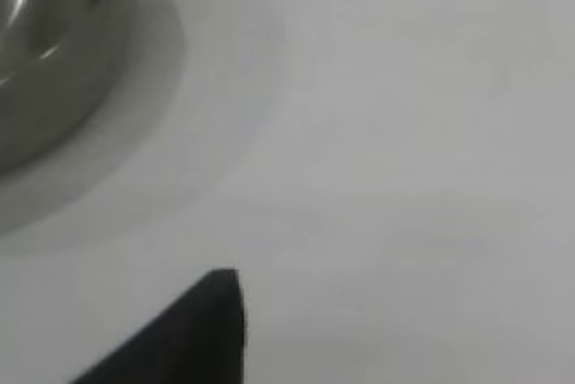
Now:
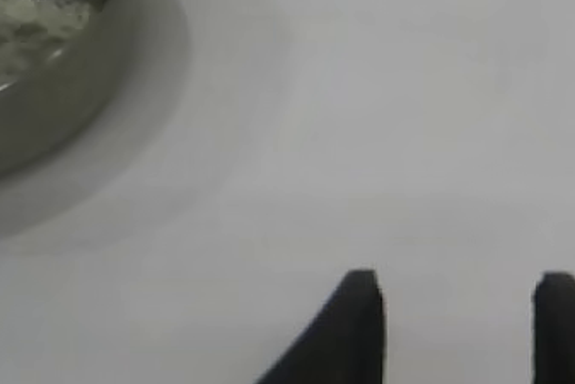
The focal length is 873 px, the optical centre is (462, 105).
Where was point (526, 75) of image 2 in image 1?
[523, 74]
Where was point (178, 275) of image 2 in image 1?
[172, 275]
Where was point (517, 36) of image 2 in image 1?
[515, 35]
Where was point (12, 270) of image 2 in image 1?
[5, 270]
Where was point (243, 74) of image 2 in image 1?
[238, 73]
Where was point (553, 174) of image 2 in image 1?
[551, 173]
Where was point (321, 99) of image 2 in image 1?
[317, 99]
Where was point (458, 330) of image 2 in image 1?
[454, 330]
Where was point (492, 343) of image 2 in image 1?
[489, 343]
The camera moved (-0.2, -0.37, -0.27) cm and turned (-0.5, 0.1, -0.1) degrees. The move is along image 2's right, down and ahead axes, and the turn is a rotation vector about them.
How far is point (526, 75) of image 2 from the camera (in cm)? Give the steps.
Same point in image 1: (523, 74)
Lens distortion: small
Without the rotation = (523, 74) rotated by (0.5, -0.1, 0.1) degrees = (522, 66)
Parallax in y = 66 − 75 = -9 px, too small to triangulate
Depth ≈ 41.5 cm
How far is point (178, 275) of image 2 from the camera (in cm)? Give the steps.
Same point in image 1: (172, 275)
Lens distortion: small
Without the rotation = (172, 275) rotated by (0.5, -0.1, 0.1) degrees = (170, 267)
Parallax in x = 170 − 178 = -8 px, too small to triangulate
Depth ≈ 35.0 cm
